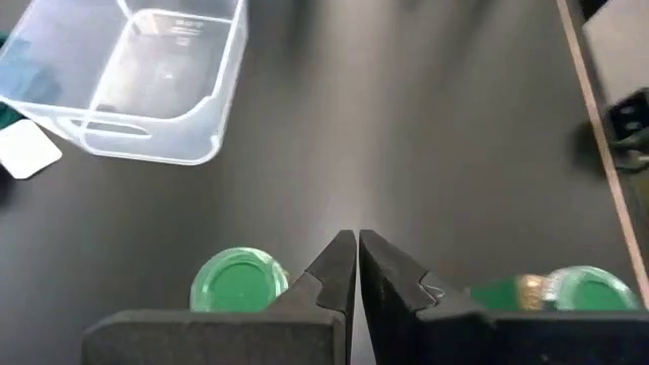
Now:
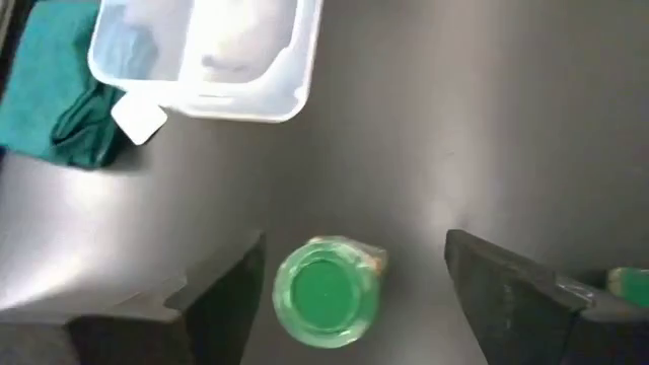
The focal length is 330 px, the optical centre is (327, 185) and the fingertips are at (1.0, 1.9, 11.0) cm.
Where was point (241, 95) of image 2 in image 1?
[157, 131]
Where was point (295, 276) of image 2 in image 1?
[214, 277]
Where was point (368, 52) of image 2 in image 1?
[278, 114]
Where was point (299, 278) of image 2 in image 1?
[218, 279]
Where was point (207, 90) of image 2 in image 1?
[121, 121]
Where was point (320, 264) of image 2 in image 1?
[240, 265]
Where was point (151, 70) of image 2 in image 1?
[53, 102]
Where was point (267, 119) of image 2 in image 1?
[178, 161]
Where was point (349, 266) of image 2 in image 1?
[267, 266]
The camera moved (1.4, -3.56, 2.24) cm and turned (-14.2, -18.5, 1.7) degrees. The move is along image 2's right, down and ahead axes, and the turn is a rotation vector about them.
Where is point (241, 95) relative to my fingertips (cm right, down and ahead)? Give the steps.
In image 1: (157, 131)
Lens distortion: small
Without the rotation = (157, 131) rotated by (14.2, 18.5, -1.7) degrees = (267, 55)
Disparity in y = 55 - 95 = -40 px
Pixels from centre = 55 - 185 = -130 px
Depth = (focal length * move down - pixels from centre * move ahead) / disparity = (330 * (-3.56) - (-130) * 2.24) / (-40) = (-1174.8 - (-291.2)) / (-40) = -883.6 / (-40) = 22.1 cm
Right of the camera = (x - centre x) * depth / focal length = (241 - 327) * 22.1 / 330 = -5.8 cm
Down from the camera = (y - centre y) * depth / focal length = (95 - 185) * 22.1 / 330 = -6.0 cm
From the fingertips = (right, down, depth) - fingertips = (-5.8, -6.0, 22.1) - (1.0, 1.9, 11.0) = (-6.8, -7.9, 11.1) cm
Would the fingertips close on that exact spot? no
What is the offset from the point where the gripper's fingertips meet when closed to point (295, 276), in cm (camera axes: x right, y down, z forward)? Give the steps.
In image 1: (214, 277)
Lens distortion: small
Without the rotation = (214, 277) rotated by (14.2, 18.5, -1.7) degrees = (328, 191)
Disparity in y = 191 - 276 = -85 px
Pixels from centre = 191 - 185 = 6 px
Depth = (focal length * move down - pixels from centre * move ahead) / disparity = (330 * (-3.56) - 6 * 2.24) / (-85) = (-1174.8 - 13.44) / (-85) = -1188.24 / (-85) = 14.0 cm
Right of the camera = (x - centre x) * depth / focal length = (295 - 327) * 14.0 / 330 = -1.4 cm
Down from the camera = (y - centre y) * depth / focal length = (276 - 185) * 14.0 / 330 = 3.9 cm
From the fingertips = (right, down, depth) - fingertips = (-1.4, 3.9, 14.0) - (1.0, 1.9, 11.0) = (-2.4, 2.0, 3.0) cm
Would the fingertips close on that exact spot? no
